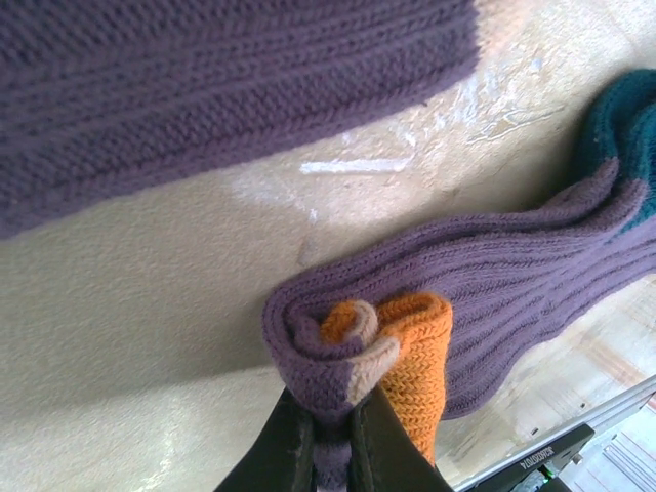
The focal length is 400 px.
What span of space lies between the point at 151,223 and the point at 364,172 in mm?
41

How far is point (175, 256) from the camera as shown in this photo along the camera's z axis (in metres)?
0.070

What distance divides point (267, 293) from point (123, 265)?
0.096ft

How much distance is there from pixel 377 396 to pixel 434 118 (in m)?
0.056

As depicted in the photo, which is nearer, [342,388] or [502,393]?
[342,388]

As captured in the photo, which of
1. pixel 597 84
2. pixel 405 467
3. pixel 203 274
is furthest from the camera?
pixel 597 84

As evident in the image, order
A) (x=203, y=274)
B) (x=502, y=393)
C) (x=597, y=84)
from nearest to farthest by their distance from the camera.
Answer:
1. (x=203, y=274)
2. (x=597, y=84)
3. (x=502, y=393)

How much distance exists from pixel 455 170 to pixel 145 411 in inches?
3.47

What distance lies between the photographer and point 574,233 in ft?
0.341

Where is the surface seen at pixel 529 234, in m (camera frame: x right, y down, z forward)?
(0.053, -0.002, 0.102)

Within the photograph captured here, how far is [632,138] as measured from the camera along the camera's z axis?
0.346ft

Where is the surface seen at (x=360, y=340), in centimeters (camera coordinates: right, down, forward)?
(0.7, 1.9, 7.6)

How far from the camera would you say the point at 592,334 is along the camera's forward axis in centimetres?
22.5

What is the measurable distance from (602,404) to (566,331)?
9.30 inches

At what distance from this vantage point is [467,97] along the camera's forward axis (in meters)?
0.083

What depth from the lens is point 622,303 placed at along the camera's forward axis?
220 millimetres

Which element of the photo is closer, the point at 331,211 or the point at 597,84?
the point at 331,211

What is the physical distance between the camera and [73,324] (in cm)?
6.7

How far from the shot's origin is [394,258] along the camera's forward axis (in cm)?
9.4

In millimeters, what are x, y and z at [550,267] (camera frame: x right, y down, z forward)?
(64, 7, 112)

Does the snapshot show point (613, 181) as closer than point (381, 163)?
No

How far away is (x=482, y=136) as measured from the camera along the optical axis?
0.299 ft

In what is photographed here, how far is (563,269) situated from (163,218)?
114mm
